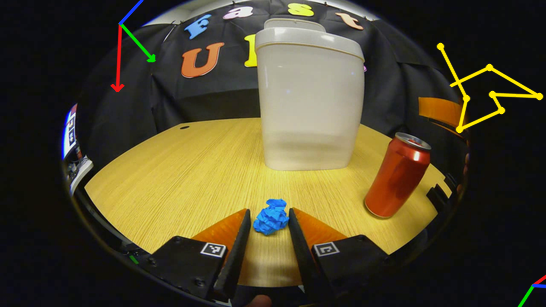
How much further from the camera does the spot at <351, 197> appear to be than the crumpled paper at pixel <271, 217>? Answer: approx. 2 inches
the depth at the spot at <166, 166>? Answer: approx. 10 inches
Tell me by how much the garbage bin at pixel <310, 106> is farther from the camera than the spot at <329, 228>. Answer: approx. 4 inches
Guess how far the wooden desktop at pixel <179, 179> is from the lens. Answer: approx. 9 inches
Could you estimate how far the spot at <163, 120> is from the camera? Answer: approx. 27 inches
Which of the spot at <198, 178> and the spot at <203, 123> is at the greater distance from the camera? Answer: the spot at <203, 123>
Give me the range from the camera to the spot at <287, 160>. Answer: approx. 10 inches
